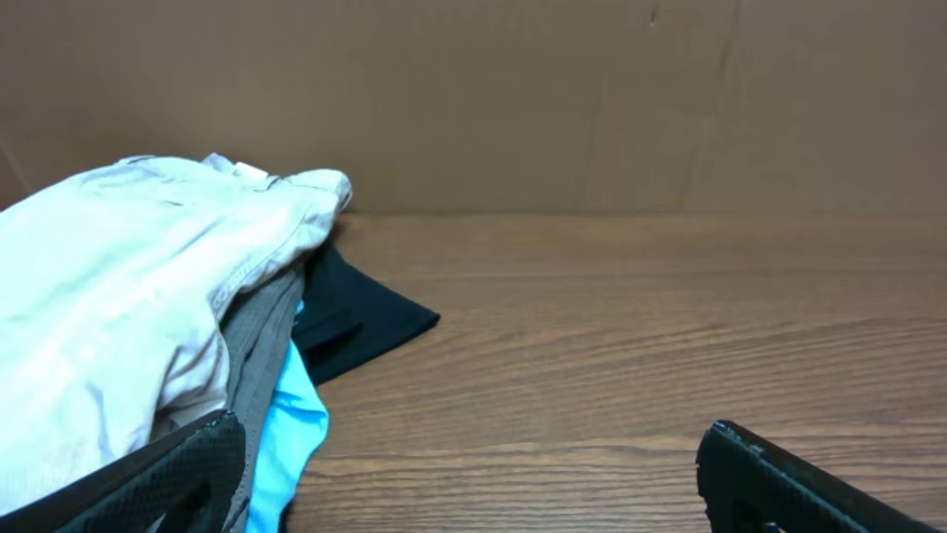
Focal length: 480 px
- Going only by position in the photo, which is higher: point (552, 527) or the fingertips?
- In the photo, the fingertips appear higher than point (552, 527).
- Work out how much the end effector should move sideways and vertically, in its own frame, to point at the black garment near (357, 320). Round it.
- Move the gripper 10 centimeters left and 14 centimeters down.
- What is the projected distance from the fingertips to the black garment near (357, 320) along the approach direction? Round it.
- 27 centimeters ahead.
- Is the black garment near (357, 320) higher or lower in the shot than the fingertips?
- In the shot, the black garment near (357, 320) appears higher than the fingertips.
